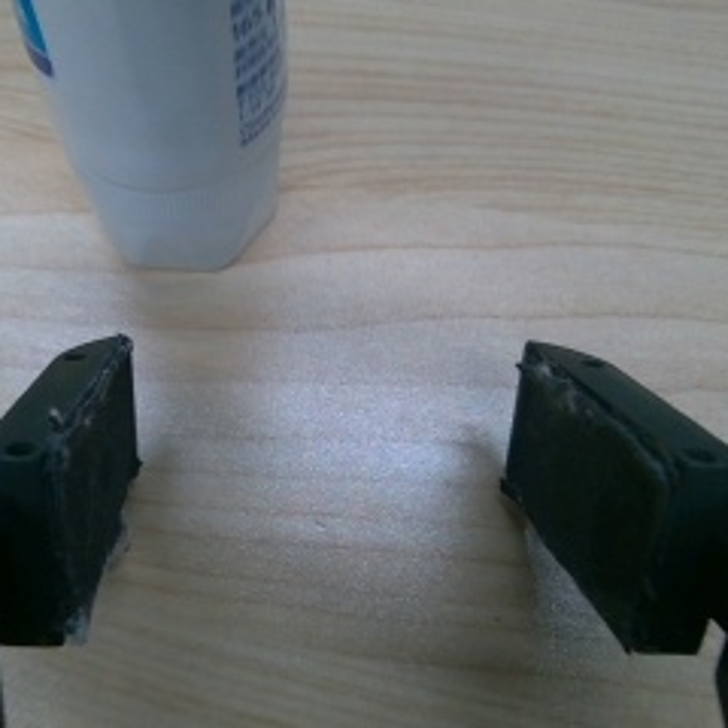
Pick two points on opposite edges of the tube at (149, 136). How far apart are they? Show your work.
Actual size ≈ 3.3 cm
Edge pixels: (62, 136), (280, 136)
Size in pixels = 280 - 62 = 218 px
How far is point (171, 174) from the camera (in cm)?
9.9
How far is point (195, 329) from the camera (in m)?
0.12
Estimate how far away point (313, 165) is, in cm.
13.7
